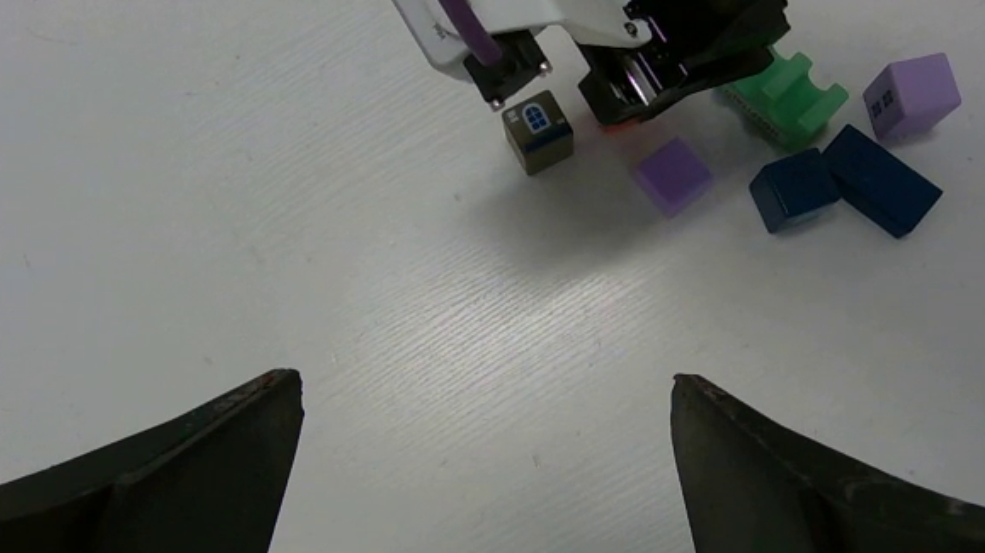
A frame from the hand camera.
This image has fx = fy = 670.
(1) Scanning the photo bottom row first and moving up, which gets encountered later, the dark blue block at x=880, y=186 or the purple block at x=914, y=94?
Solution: the purple block
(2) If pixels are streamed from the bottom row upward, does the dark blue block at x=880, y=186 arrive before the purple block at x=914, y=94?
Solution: yes
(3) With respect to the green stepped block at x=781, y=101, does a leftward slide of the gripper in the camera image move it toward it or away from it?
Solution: away from it
